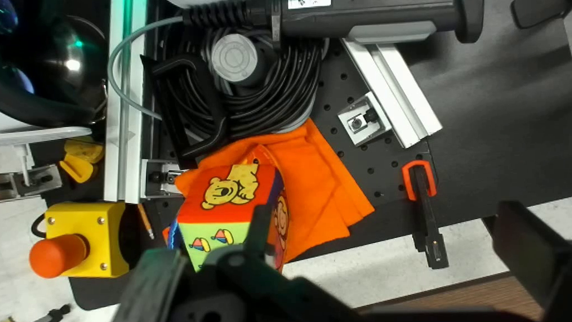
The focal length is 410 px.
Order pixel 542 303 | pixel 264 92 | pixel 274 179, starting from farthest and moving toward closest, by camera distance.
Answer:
pixel 264 92 > pixel 274 179 > pixel 542 303

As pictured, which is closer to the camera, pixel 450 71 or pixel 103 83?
pixel 450 71

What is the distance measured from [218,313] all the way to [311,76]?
322 mm

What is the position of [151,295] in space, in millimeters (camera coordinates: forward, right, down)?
(99, -32, 32)

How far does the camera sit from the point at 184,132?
42.7 cm

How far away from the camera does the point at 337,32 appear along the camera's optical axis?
353 mm

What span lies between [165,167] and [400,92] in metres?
0.254

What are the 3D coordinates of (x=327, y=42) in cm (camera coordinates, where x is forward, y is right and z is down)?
(40.5, 4.1, -11.7)

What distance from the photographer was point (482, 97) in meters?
0.402

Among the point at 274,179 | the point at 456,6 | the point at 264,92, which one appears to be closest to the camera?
the point at 456,6

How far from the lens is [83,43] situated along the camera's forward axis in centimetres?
44.3

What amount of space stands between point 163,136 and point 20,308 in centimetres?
124.5

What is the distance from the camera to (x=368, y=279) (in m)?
1.083

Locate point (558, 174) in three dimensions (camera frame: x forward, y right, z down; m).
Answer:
(0.390, 0.271, 0.013)

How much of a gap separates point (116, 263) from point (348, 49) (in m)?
0.321

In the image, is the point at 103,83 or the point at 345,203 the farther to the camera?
the point at 103,83

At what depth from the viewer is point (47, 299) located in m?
1.325

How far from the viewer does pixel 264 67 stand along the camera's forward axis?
40.9 cm

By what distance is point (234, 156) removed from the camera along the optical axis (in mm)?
414

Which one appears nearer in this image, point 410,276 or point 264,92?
point 264,92

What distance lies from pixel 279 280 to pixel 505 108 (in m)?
0.378

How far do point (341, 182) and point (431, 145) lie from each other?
0.100m

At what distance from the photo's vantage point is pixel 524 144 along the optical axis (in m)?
0.395
